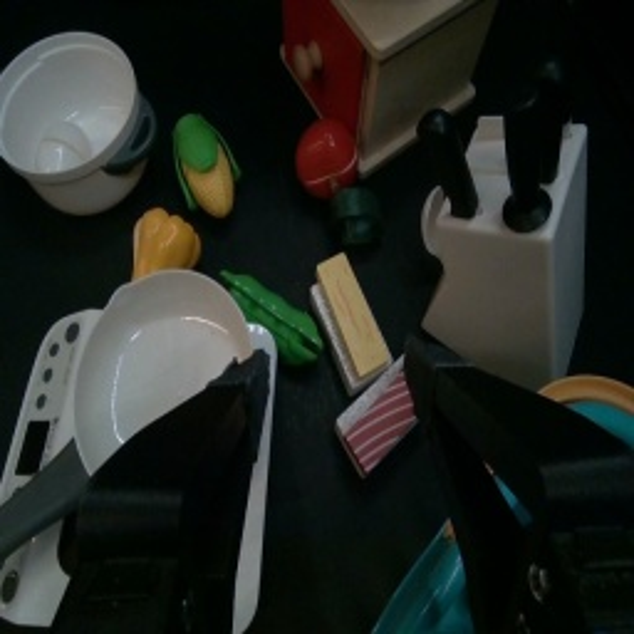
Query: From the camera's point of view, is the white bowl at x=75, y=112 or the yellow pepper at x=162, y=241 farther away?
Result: white bowl
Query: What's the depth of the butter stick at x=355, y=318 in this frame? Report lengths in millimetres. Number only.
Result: 310
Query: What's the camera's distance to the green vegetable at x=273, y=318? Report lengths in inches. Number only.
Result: 12.3
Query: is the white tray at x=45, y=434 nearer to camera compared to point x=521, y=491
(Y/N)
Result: N
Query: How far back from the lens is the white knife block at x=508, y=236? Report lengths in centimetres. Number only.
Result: 22.3
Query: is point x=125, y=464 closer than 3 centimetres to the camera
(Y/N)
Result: N
